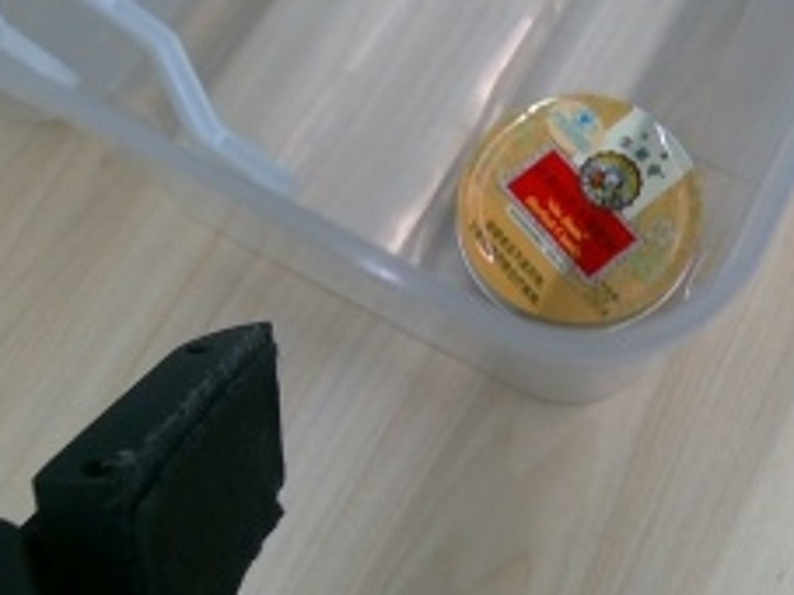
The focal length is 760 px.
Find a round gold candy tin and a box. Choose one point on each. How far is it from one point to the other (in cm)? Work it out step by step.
Round gold candy tin: pixel (578, 190), depth: about 21.7 cm
Box: pixel (295, 43), depth: about 26.5 cm
Gap in the image plane: about 11.2 cm
Depth gap = 26.5 - 21.7 = 4.8 cm
Total distance = sqrt(gap in the image plane^2 + depth gap^2) = sqrt(11.2^2 + 4.8^2) = 12.2 cm
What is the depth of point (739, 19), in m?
0.26
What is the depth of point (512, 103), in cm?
25.5
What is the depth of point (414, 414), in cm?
22.9
